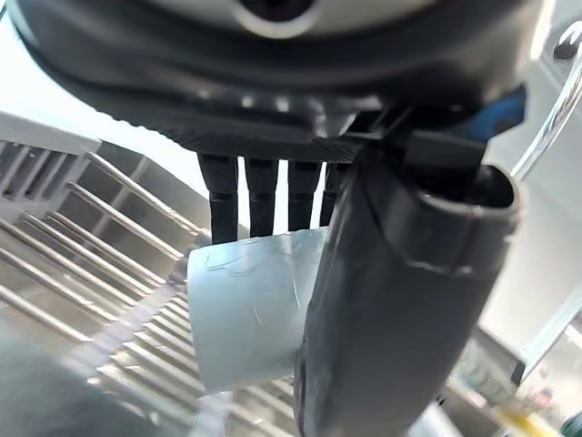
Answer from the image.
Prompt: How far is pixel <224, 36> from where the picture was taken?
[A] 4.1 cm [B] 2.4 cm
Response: [A] 4.1 cm

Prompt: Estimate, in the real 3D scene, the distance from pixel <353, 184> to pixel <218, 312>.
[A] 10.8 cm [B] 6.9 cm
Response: [B] 6.9 cm

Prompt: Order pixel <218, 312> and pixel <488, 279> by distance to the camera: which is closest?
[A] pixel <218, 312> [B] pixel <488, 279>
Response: [B] pixel <488, 279>

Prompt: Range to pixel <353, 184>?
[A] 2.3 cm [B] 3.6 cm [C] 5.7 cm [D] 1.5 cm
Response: [C] 5.7 cm

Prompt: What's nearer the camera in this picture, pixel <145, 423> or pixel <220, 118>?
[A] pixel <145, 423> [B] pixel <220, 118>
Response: [B] pixel <220, 118>

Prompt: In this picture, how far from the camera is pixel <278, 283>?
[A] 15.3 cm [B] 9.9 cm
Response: [B] 9.9 cm

